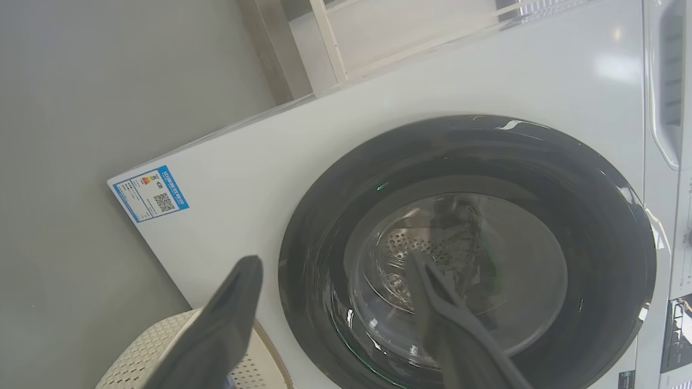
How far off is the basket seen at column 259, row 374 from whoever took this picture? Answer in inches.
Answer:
about 24.3in
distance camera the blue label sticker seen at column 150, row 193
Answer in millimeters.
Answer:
about 488mm
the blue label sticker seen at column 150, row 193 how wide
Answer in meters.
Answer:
about 0.065m
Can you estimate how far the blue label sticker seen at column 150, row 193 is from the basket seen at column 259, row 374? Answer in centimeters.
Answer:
about 37.0cm
